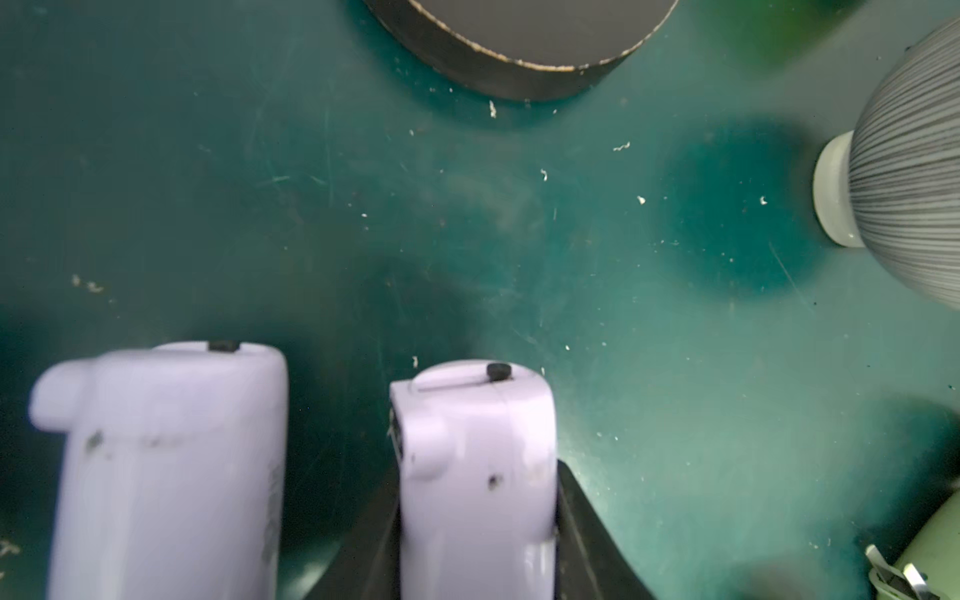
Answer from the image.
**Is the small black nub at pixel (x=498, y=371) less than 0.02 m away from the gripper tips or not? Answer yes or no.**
No

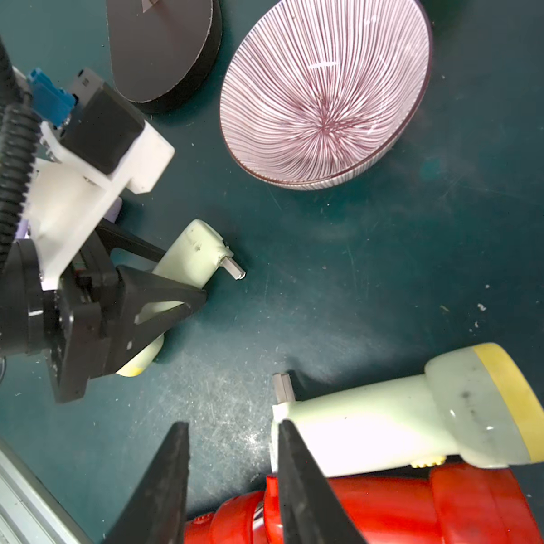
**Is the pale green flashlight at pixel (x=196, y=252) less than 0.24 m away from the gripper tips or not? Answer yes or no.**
Yes

